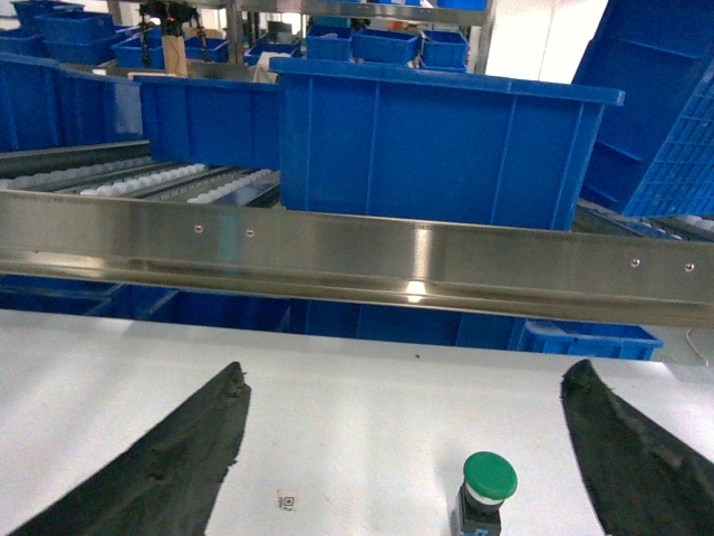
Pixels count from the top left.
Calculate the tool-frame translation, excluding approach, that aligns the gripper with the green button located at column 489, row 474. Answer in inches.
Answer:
right 3.0 inches / down 8.2 inches
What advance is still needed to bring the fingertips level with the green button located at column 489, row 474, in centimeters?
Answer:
12.8 centimeters
